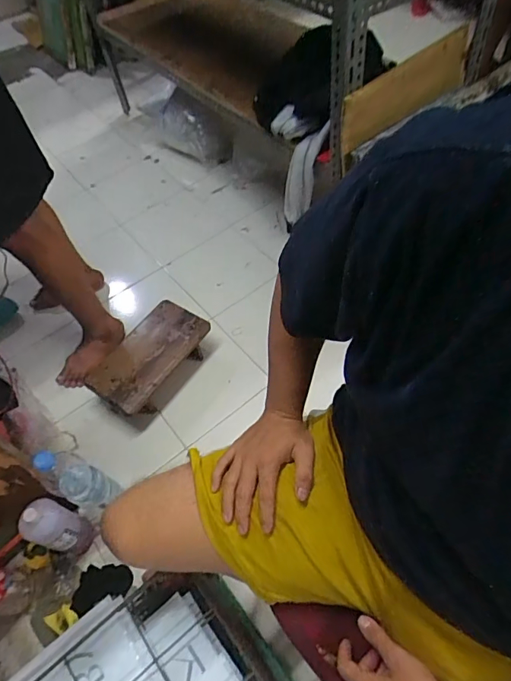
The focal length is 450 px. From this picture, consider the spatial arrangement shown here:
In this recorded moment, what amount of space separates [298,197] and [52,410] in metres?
0.90

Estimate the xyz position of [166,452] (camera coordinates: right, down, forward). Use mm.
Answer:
(-228, 287, 1141)

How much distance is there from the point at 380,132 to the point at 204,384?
2.481ft

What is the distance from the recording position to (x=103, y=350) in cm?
129.7

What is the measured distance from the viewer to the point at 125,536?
1.928 feet

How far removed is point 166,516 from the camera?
564 millimetres

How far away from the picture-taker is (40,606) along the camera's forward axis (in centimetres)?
94.9

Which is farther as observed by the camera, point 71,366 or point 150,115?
point 150,115

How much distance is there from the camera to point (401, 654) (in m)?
0.45

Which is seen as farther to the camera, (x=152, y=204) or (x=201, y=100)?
(x=152, y=204)

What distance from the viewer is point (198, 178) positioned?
67.18 inches

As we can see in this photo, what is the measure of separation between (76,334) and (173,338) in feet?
0.98

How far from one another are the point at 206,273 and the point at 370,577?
110.2 cm

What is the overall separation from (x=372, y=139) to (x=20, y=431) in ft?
3.66

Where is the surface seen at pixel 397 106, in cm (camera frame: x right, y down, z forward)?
(32.6, -53.8, 102.7)

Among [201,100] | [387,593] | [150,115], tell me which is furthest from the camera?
[150,115]

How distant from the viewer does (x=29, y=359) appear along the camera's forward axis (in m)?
1.26

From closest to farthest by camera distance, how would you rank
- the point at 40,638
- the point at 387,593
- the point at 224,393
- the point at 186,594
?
the point at 387,593, the point at 186,594, the point at 40,638, the point at 224,393

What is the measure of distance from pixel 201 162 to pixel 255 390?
96.5 centimetres

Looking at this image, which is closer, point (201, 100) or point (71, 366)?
point (71, 366)

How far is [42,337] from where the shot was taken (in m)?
1.32

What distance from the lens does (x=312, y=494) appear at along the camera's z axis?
511 mm

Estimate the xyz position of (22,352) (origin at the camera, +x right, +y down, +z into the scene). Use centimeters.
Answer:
(-66.6, 3.4, 127.6)
